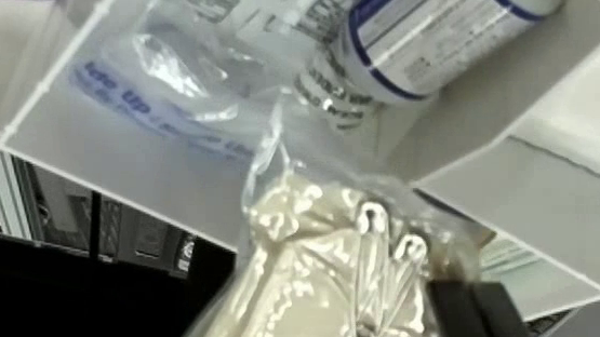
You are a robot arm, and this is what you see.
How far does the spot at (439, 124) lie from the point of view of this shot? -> Around 21.1 centimeters
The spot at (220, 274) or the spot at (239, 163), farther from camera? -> The spot at (220, 274)
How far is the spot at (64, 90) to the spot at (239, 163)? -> Around 5.8 centimeters
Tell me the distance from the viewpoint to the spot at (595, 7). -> Around 17.4 centimeters
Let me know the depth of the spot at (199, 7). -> Around 20.8 centimeters
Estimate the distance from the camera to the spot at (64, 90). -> Around 24.9 centimeters
